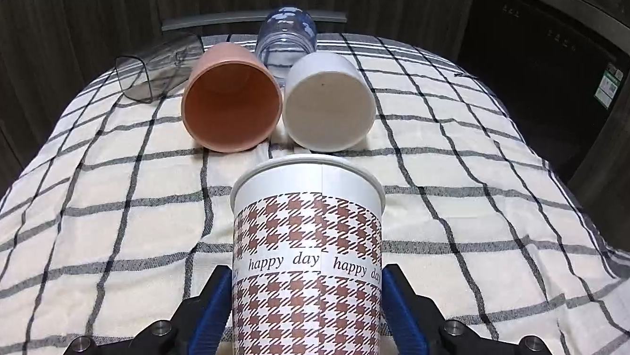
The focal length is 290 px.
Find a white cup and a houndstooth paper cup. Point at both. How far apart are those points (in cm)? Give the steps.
White cup: at (329, 104), depth ≈ 20.3 cm
Houndstooth paper cup: at (306, 213), depth ≈ 10.0 cm
Gap in the image plane ≈ 7.3 cm
Depth gap = 20.3 - 10.0 = 10.3 cm
Distance = √(gap in the image plane² + depth gap²) = √(7.3² + 10.3²) = 12.6 cm
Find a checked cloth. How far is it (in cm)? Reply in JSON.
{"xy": [113, 228], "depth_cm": 16.7}
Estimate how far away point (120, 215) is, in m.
0.175
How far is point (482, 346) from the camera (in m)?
0.064
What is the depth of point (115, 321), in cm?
12.5
